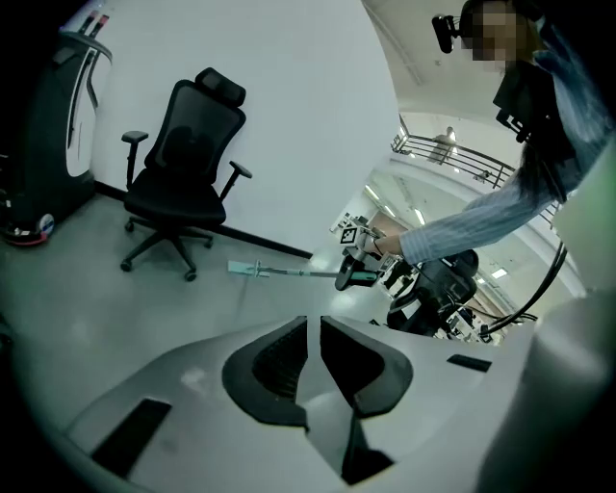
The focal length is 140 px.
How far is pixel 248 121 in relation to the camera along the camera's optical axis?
0.842 m

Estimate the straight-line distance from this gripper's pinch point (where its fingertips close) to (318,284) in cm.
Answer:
160.5

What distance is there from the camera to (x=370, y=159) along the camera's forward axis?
4.780ft

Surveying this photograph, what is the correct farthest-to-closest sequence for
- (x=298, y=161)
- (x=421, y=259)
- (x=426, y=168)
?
(x=426, y=168) > (x=298, y=161) > (x=421, y=259)

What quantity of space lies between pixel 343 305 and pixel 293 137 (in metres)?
1.759

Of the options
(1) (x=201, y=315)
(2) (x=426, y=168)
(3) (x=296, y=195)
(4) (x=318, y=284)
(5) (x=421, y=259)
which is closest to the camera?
(5) (x=421, y=259)

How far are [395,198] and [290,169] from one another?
455.9 centimetres

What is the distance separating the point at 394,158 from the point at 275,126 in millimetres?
3773

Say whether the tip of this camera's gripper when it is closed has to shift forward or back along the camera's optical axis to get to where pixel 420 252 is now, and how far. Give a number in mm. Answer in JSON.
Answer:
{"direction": "forward", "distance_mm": 197}

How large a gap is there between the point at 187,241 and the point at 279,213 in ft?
2.861

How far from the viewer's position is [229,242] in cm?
129.2

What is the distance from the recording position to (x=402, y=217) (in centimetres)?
469.8

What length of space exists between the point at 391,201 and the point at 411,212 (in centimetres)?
79.3

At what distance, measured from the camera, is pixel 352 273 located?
411mm

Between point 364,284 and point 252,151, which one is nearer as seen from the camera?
point 364,284

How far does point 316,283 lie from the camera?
5.414 feet

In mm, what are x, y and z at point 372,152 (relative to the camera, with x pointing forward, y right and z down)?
(1413, 702, -1060)

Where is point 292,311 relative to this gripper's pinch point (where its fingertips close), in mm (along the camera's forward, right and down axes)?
(977, -157, 466)

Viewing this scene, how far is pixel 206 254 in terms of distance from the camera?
99.5 centimetres

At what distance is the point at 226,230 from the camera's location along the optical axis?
4.249ft

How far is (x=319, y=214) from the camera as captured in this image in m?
1.642

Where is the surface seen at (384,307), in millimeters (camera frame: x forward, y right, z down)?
(2263, 1277, 1075)

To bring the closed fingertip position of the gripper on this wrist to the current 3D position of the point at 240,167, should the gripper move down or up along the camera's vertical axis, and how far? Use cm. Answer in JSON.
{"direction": "up", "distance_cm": 51.8}

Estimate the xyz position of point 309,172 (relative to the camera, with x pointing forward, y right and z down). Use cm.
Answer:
(129.5, -1.4, -69.5)

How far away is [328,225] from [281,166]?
36.34 inches

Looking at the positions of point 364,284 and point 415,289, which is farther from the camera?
point 415,289

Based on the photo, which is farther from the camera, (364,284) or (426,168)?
(426,168)
